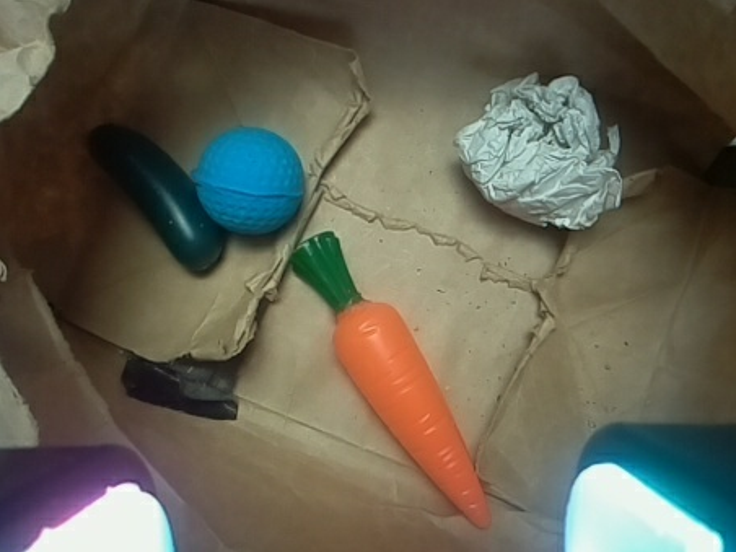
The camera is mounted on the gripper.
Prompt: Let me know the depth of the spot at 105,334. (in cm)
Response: 21.2 centimeters

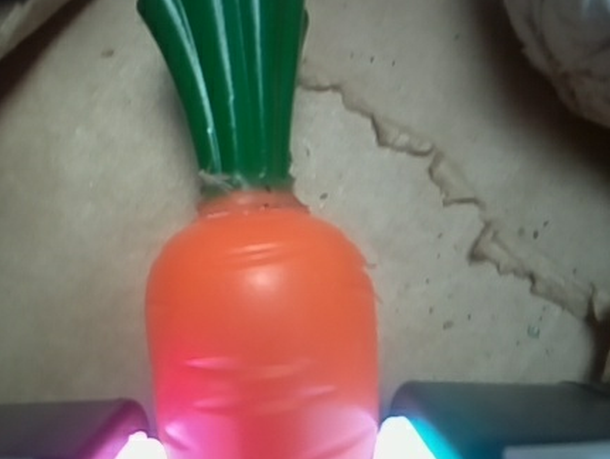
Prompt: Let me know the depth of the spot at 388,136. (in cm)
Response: 7.8 centimeters

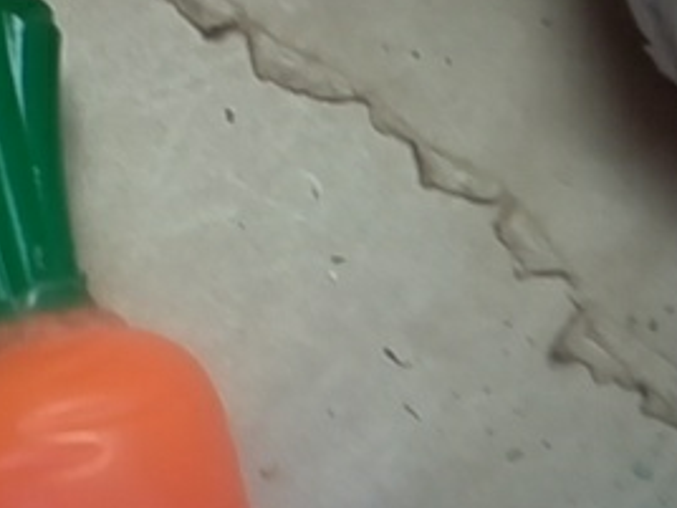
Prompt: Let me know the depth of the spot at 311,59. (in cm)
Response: 9.5 centimeters

